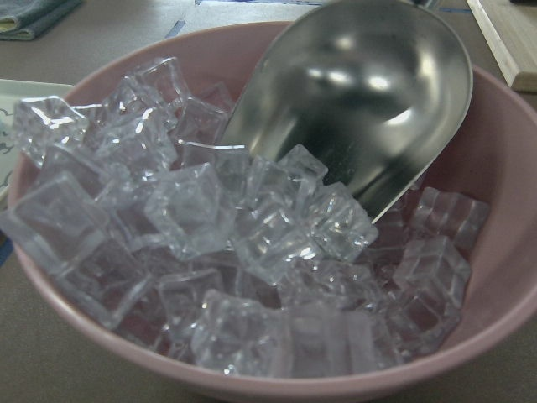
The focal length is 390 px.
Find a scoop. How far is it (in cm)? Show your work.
Location: (364, 81)
Opposite edges: (269, 47), (449, 140)
Size in the image = √((449 − 269)² + (140 − 47)²) = 203 px
Actual size ≈ 9.7 cm
Depth = focal length × actual size ÷ size in the image = 390 × 9.7 ÷ 203 = 18.6 cm
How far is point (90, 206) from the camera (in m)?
0.116
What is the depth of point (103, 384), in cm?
17.9
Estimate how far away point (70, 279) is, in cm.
11.6
